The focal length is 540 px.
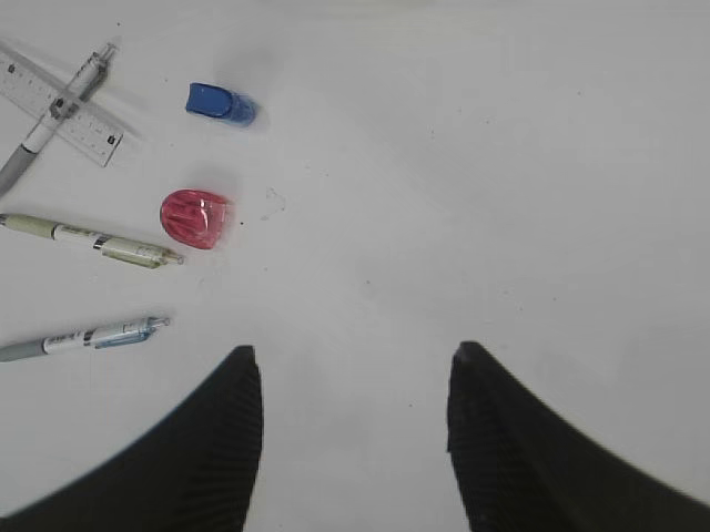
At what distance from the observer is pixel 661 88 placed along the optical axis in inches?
12.77

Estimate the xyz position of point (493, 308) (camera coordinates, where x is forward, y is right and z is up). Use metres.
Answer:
(0.348, 0.087, -0.041)

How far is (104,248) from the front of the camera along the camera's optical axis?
0.381 meters

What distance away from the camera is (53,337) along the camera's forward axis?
15.69 inches

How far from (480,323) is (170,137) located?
0.245 m

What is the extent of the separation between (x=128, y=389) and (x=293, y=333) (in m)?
0.132

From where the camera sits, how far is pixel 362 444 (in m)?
0.368

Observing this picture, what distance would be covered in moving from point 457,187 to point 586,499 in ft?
0.960

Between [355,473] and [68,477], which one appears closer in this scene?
[355,473]

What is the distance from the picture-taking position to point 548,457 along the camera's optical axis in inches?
2.95

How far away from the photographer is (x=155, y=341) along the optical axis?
390 millimetres

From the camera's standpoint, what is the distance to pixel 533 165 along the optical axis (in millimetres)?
339

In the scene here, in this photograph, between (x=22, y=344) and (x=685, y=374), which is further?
(x=22, y=344)

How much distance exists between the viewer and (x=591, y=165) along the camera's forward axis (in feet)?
1.093

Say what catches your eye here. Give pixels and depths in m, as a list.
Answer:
- pink sharpener [194, 216]: 0.363 m

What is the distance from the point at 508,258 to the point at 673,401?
0.130 metres

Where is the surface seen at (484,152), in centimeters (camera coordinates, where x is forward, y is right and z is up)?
(34.4, 8.0, 5.8)

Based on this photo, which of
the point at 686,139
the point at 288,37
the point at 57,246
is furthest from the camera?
the point at 57,246
